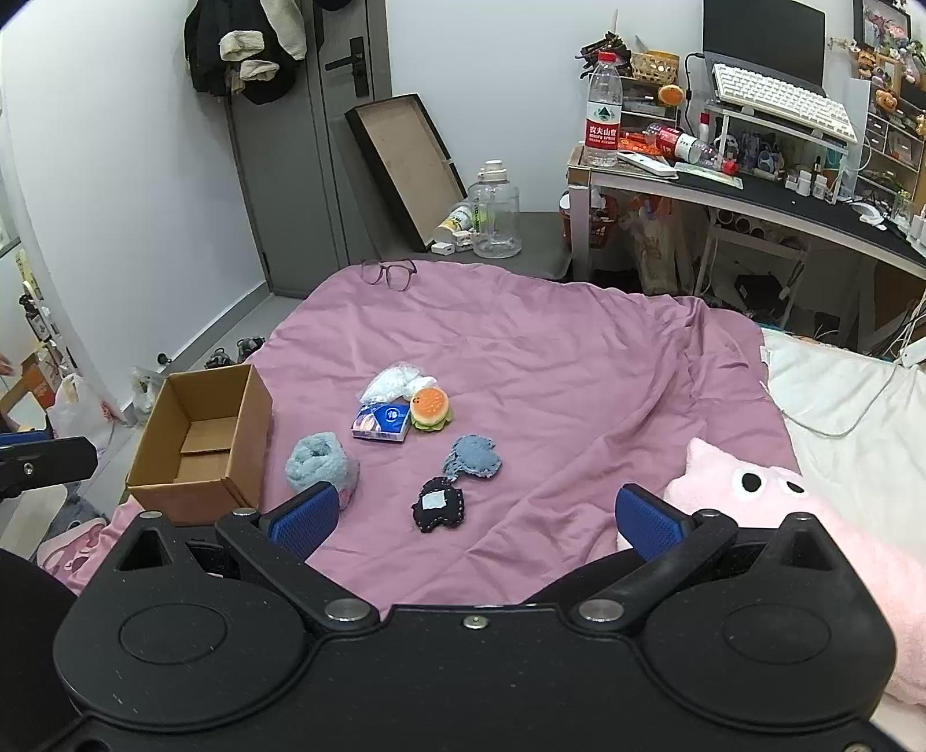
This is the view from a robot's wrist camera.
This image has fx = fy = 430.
Which direction, right or left in the image, do you nudge the pink plush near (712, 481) to move it farther from the blue tissue pack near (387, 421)?
Answer:
Right.
Which way would a fan aimed from the blue tissue pack at the pink plush push the air, right or left as seen by the camera?
Answer:
Right.
